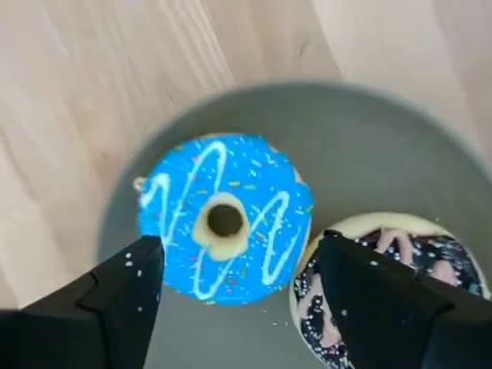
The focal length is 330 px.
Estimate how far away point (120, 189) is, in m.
0.188
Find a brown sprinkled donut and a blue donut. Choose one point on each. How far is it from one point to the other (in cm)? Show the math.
Brown sprinkled donut: pixel (414, 252), depth ≈ 14.7 cm
Blue donut: pixel (223, 217), depth ≈ 16.1 cm
Difference across the image ≈ 8.6 cm
Depth difference = 16.1 - 14.7 = 1.4 cm
Distance = sqrt(difference across the image^2 + depth difference^2) = sqrt(8.6^2 + 1.4^2) = 8.7 cm
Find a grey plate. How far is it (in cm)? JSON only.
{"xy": [392, 154], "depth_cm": 16.1}
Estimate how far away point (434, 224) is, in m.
0.151
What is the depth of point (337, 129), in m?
0.163
